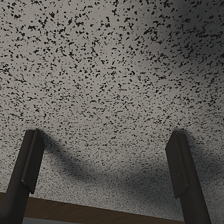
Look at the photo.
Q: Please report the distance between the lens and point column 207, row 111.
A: 118 millimeters
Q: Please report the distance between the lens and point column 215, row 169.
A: 181 millimeters
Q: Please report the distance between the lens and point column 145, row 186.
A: 206 millimeters
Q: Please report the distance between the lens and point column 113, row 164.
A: 163 millimeters
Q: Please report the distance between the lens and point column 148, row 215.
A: 298 millimeters
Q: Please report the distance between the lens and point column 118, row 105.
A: 109 millimeters
